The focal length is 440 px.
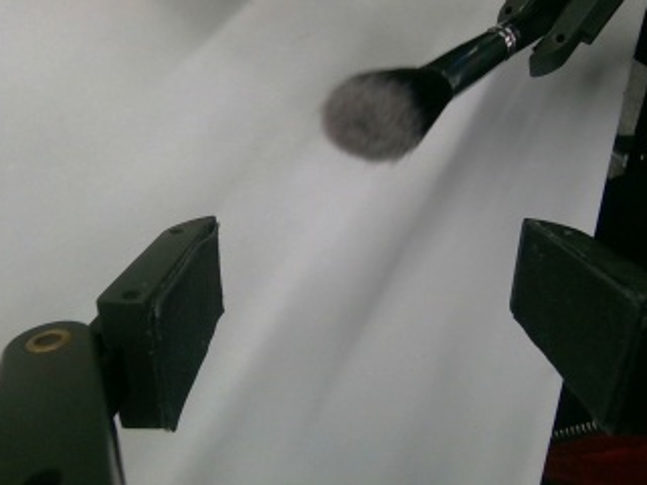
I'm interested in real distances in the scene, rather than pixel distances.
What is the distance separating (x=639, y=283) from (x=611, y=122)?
267mm

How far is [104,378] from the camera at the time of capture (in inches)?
2.53

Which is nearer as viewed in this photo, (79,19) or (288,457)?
(288,457)

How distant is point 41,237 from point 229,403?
3.95 inches

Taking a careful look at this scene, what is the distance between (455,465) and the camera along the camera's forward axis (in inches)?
7.27

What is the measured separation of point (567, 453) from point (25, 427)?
9.26 inches

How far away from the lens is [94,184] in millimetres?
188

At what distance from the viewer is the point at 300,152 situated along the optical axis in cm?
22.0

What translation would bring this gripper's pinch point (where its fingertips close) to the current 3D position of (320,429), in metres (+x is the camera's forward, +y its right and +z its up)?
(0.064, -0.011, -0.073)

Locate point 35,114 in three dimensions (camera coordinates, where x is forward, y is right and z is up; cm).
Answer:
(19.3, -12.8, 5.7)

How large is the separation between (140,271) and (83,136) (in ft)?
0.486

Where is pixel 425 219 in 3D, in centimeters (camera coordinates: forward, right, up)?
(22.5, 5.2, 1.2)

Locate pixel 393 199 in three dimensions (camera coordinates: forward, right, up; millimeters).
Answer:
(224, 36, 22)

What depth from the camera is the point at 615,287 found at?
7.3cm

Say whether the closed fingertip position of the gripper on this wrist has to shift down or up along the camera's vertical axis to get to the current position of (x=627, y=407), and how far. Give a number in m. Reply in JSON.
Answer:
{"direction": "down", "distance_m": 0.025}

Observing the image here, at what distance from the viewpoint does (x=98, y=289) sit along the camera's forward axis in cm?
17.4

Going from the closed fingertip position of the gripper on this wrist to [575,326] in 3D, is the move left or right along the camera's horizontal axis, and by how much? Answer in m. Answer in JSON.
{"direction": "right", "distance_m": 0.038}

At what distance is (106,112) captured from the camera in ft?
0.663

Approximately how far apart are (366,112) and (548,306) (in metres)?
0.065

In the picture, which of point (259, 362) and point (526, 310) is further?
point (259, 362)

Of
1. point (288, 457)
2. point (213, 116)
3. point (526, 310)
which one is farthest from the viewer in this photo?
point (213, 116)

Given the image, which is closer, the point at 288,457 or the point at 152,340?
the point at 152,340

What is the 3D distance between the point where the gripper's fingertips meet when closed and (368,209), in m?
0.109

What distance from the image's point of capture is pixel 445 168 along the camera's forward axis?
24.0 centimetres

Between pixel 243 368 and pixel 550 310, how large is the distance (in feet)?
0.403

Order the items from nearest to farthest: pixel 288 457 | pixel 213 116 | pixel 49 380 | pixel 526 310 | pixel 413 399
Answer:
pixel 49 380 → pixel 526 310 → pixel 288 457 → pixel 413 399 → pixel 213 116

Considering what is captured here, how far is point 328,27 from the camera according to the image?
255 millimetres
